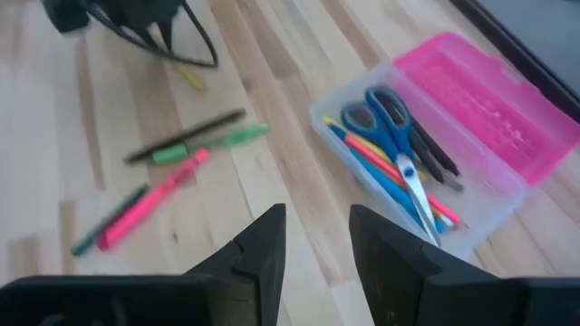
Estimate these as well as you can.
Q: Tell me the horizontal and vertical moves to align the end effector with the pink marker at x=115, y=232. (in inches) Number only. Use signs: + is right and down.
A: (-7.0, 4.0)
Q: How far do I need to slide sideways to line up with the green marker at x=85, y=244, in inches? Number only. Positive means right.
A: -8.0
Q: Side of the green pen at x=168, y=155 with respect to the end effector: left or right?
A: left
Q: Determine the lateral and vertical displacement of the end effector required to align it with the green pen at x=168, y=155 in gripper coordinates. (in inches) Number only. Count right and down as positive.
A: (-5.7, 1.8)
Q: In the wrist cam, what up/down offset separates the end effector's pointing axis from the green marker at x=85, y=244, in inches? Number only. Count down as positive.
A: 4.3
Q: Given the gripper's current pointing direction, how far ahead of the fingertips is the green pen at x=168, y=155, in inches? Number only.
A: 8.1
